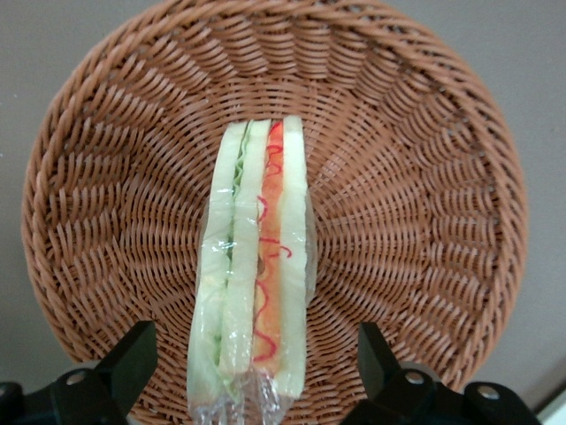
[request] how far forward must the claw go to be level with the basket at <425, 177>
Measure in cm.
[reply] 7.4 cm
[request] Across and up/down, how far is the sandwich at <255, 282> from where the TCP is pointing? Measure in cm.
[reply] 0.1 cm left, 2.6 cm up
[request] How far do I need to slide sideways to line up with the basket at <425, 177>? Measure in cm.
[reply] 10.5 cm right
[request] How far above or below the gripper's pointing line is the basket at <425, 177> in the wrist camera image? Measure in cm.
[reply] 6.7 cm up
